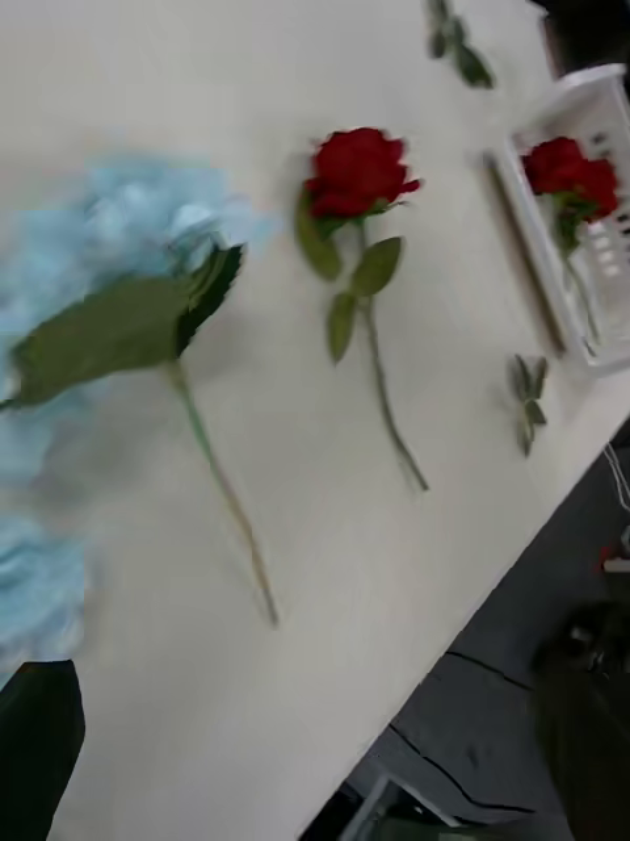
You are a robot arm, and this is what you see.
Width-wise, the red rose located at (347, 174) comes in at 0.081 metres.
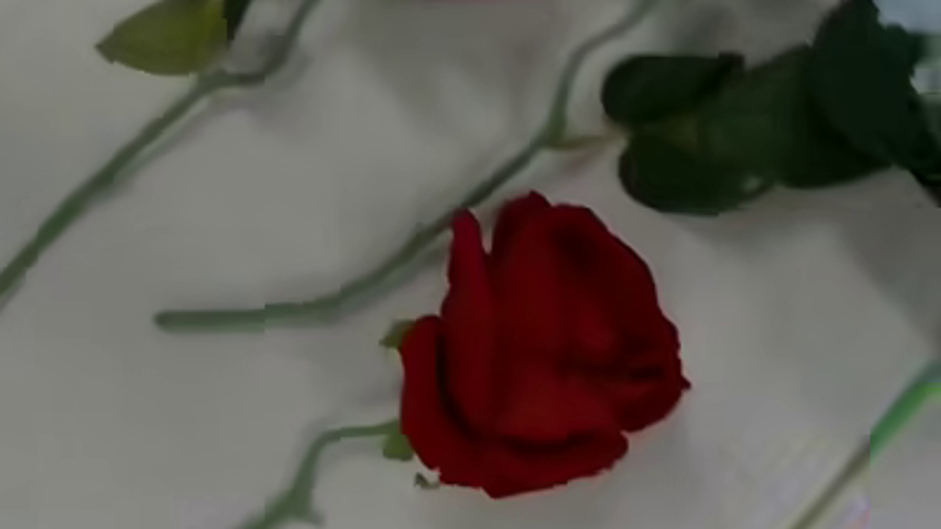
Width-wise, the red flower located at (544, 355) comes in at 0.080 metres.
